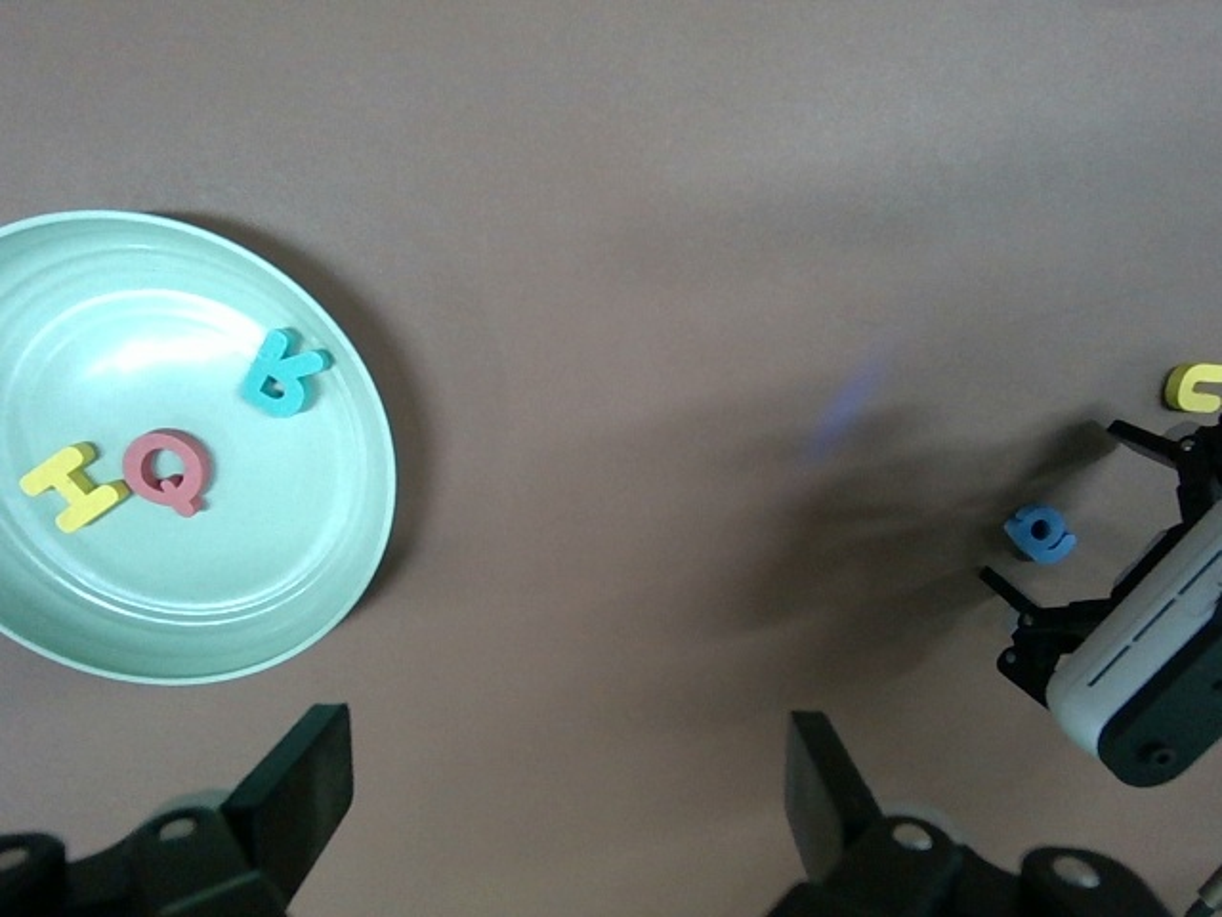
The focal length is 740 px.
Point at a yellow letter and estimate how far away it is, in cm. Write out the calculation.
Location: (71, 486)
Edge pixels: (48, 457), (99, 517)
Size in pixels = √((99 − 48)² + (517 − 457)²) = 79 px
True size ≈ 3.1 cm
Distance from the camera = focal length × true size / size in pixels = 740 × 3.1 / 79 = 29.0 cm
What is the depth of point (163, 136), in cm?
28.8
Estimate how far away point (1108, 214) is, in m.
0.33
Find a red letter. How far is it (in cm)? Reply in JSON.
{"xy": [167, 470], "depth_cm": 31.8}
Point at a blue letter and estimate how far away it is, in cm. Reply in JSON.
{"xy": [1043, 533], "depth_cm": 36.7}
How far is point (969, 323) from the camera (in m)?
0.34
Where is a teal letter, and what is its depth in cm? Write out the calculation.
Location: (281, 375)
Edge pixels: (262, 412), (297, 353)
Size in pixels = √((297 − 262)² + (412 − 353)²) = 69 px
True size ≈ 3.0 cm
Distance from the camera = focal length × true size / size in pixels = 740 × 3.0 / 69 = 32.2 cm
